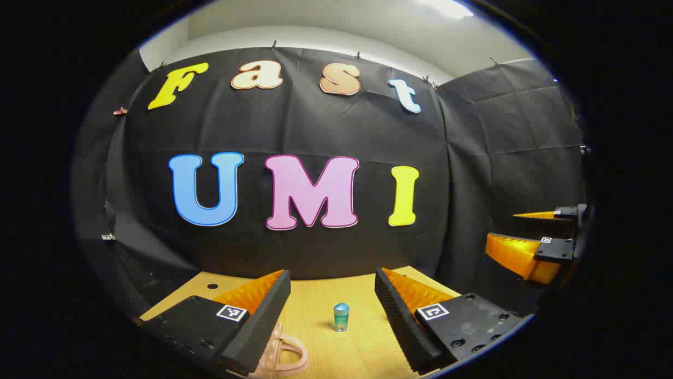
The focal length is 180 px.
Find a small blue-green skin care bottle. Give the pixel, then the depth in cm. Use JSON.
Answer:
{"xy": [341, 317], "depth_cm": 34.5}

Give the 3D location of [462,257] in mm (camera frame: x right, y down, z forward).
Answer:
(723, 438, 756)

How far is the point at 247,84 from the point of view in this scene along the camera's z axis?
1.979 ft

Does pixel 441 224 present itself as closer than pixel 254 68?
No

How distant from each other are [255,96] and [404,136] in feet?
2.416

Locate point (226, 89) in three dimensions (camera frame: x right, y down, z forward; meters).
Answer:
(-0.506, -0.523, 0.574)

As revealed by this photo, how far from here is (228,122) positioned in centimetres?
58.7

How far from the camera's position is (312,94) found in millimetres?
694

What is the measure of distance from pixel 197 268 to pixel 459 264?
143.6 centimetres

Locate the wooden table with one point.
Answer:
(360, 352)

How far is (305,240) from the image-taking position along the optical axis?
68.6 cm

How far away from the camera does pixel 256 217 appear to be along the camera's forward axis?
2.087ft

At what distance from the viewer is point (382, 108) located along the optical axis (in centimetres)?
79.1

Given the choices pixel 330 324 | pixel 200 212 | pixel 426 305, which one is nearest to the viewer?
pixel 426 305

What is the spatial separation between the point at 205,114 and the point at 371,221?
921 mm

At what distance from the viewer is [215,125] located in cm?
56.8

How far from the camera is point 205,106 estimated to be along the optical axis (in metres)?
0.544

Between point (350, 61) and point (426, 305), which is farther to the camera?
point (350, 61)

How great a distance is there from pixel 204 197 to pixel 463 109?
4.911 ft
